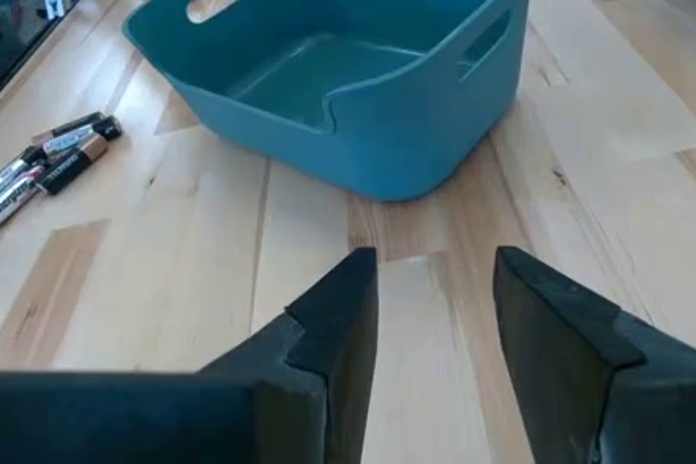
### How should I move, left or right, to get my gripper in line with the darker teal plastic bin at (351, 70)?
left

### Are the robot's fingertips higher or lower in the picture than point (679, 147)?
lower

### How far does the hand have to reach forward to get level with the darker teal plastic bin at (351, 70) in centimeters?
26.0 cm

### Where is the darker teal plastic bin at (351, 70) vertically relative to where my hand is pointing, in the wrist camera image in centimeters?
0.6 cm up

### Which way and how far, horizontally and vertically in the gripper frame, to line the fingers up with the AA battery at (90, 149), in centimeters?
20.5 cm left, then 4.1 cm down

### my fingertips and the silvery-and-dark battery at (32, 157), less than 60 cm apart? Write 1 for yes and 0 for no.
1

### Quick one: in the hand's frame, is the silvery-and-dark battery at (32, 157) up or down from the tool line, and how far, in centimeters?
4.7 cm down

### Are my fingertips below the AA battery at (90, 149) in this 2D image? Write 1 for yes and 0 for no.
1

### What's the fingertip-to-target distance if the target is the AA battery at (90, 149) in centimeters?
30.9 cm

